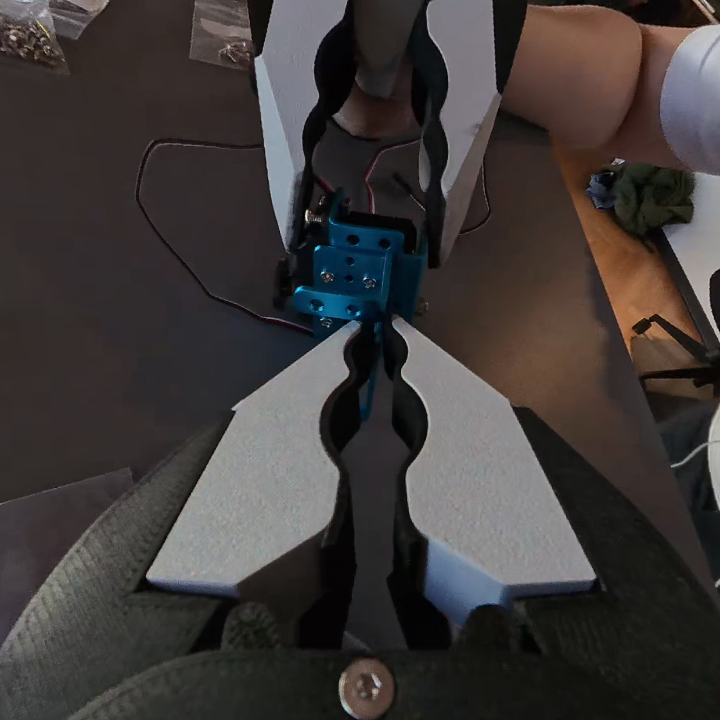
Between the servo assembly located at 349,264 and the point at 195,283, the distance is 73 mm.
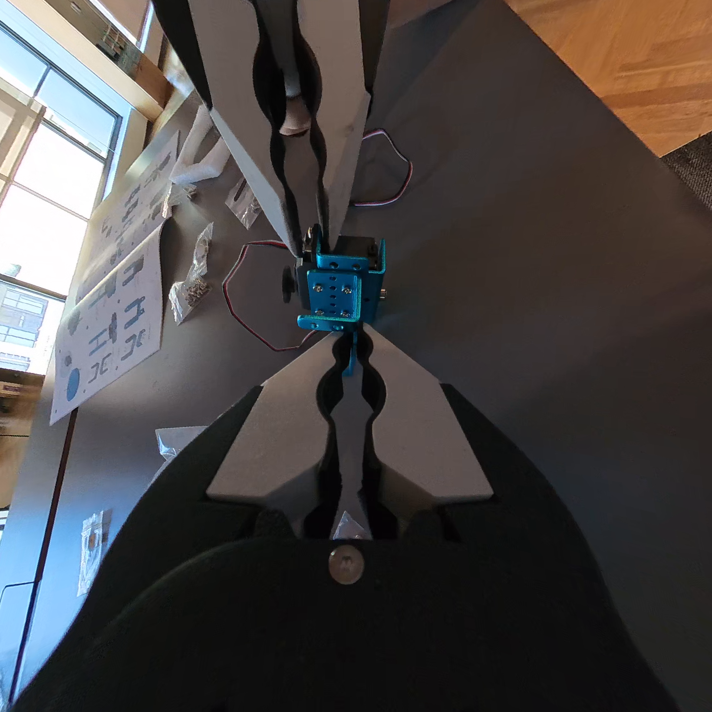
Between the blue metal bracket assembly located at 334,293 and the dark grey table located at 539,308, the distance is 94 mm.
